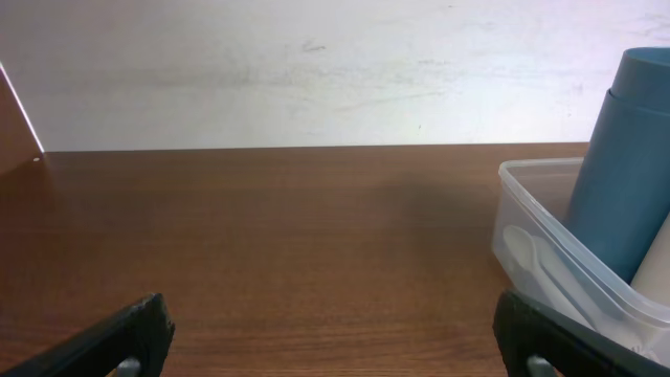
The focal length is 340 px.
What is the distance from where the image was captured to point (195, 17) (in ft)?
1.73

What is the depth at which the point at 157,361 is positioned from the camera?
0.09 m

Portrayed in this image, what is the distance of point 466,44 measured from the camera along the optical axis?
1.784ft

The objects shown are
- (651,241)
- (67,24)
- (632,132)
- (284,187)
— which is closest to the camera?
(632,132)

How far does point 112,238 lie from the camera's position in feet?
1.33

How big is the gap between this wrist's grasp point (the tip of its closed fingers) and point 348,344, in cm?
20.4

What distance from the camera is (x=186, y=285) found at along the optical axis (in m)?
0.34

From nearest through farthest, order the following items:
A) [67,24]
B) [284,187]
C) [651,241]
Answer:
[651,241] < [284,187] < [67,24]

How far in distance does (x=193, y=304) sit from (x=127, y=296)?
0.226ft

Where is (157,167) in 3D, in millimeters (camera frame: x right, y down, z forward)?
(-301, -38, 571)

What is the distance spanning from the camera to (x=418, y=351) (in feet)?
0.88

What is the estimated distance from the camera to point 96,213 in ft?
1.49

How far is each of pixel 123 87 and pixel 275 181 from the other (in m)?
0.33

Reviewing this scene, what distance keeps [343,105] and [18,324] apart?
496 mm

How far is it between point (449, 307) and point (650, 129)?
0.666ft

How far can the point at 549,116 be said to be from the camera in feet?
1.97

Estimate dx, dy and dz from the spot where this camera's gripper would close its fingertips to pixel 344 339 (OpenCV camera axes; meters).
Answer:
(0.008, 0.090, 0.184)

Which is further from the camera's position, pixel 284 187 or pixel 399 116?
pixel 399 116

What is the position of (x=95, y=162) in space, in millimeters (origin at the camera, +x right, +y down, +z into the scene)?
(-421, -46, 590)

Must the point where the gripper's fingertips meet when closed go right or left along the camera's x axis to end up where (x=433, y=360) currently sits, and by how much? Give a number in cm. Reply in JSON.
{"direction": "right", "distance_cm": 7.7}

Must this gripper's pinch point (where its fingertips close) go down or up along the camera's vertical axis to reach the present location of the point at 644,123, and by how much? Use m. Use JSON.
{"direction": "up", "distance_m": 0.081}

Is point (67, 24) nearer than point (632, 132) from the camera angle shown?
No

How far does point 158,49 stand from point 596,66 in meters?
0.72

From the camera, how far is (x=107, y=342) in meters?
0.07

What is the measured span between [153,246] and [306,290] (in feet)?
0.64

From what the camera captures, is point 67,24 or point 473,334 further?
point 67,24

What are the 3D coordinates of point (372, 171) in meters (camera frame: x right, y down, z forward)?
(0.057, -0.028, 0.537)
